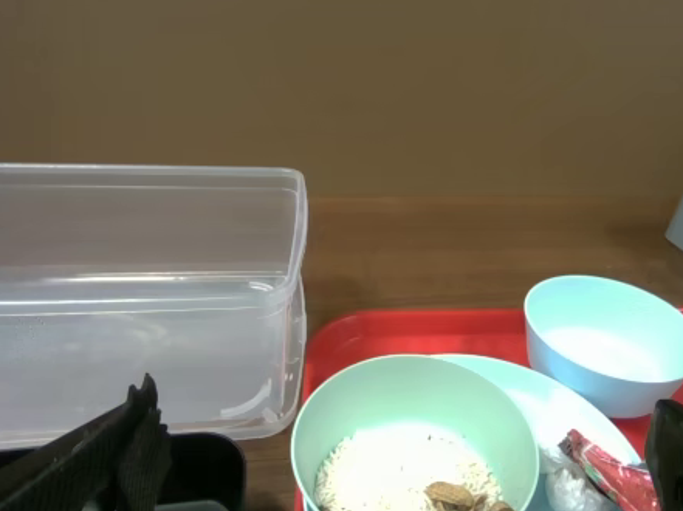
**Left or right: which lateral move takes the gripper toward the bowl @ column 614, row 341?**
right

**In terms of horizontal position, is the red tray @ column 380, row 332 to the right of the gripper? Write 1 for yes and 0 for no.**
0

